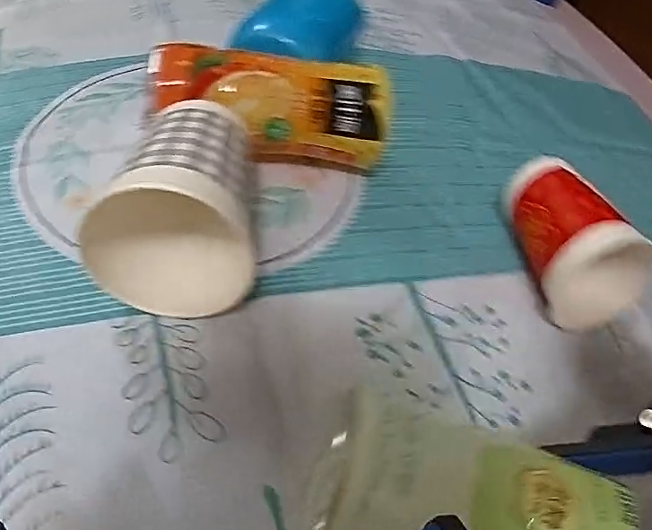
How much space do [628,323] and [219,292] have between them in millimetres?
252

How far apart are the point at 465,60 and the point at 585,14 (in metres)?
2.038

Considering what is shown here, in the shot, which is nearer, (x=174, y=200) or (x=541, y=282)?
(x=174, y=200)

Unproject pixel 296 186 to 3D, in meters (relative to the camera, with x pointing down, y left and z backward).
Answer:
(-0.044, 0.015, -0.308)

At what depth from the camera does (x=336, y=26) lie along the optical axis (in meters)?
0.352

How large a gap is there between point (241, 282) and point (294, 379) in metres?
0.047

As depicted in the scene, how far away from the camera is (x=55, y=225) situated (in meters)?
0.256

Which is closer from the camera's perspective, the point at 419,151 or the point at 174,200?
the point at 174,200

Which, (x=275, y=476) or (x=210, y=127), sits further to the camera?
(x=210, y=127)

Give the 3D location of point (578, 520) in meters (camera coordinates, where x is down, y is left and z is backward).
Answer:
(0.069, -0.079, -0.139)

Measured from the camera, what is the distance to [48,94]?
325 millimetres

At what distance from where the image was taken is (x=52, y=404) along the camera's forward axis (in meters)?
0.198

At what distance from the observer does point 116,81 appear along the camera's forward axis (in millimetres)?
344

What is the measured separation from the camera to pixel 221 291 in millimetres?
229

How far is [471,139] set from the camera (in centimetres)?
38.3

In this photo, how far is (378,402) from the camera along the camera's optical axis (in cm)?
14.7
